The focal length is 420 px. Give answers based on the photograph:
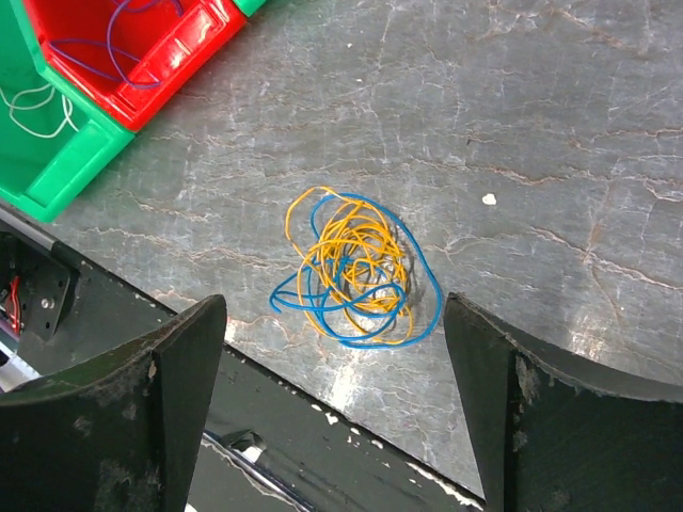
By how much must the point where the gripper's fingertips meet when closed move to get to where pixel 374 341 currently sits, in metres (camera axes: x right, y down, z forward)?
(0.023, 0.032, 0.099)

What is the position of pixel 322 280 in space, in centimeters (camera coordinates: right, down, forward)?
(-1.0, 1.4, 25.5)

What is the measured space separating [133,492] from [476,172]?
0.686ft

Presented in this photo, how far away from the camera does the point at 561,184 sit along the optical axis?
0.211 m

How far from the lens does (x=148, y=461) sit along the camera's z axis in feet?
0.295

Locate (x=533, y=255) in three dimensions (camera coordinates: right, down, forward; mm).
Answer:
(100, -1, 215)

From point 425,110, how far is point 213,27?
0.490 feet

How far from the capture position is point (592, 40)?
0.209 metres

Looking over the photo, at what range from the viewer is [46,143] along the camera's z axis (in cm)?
38.0

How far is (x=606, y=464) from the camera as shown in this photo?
62 millimetres

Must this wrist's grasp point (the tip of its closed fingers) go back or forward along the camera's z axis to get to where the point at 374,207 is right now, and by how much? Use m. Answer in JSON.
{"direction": "forward", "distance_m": 0.101}

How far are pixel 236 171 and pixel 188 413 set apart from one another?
8.49 inches

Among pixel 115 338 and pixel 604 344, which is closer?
pixel 604 344

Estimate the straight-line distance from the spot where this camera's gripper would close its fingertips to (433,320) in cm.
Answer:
10.2

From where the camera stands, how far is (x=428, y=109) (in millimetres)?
243

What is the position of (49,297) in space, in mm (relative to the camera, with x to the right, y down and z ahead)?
(-258, 36, 367)

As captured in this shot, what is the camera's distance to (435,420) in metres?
0.230

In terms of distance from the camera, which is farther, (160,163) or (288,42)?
(160,163)

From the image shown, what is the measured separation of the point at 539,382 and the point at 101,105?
1.059ft

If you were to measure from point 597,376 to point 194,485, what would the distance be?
298 millimetres

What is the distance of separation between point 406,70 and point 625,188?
13.6cm

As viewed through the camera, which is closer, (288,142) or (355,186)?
(355,186)

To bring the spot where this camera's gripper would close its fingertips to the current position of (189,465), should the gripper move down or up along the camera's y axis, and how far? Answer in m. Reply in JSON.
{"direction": "down", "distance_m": 0.039}

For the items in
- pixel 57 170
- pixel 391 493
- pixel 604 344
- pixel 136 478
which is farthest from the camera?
pixel 57 170

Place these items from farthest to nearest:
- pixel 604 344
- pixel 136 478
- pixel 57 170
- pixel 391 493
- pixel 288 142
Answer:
pixel 57 170 > pixel 288 142 > pixel 391 493 > pixel 604 344 > pixel 136 478

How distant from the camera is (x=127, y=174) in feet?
1.142

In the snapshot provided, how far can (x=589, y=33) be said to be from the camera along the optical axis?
0.209 metres
